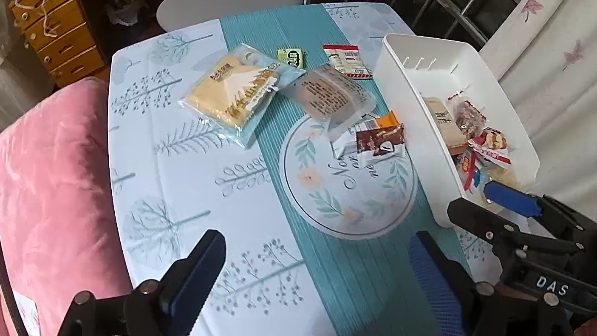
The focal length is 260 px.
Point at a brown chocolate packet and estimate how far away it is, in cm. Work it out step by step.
Position in the image: (380, 140)
Opposite edges: (378, 127), (383, 159)
Apparent size = √((383 - 378)² + (159 - 127)²) = 32 px
True size ≈ 4.7 cm
Distance = focal length × true size / apparent size = 260 × 4.7 / 32 = 38.2 cm
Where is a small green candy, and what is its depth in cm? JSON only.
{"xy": [291, 58], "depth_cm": 41.0}
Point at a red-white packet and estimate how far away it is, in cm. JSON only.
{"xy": [348, 60], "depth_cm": 43.9}
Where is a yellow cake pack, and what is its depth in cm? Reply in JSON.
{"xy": [231, 95], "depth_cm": 34.5}
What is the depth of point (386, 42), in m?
0.368
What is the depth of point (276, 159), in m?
0.353
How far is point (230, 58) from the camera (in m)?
0.374
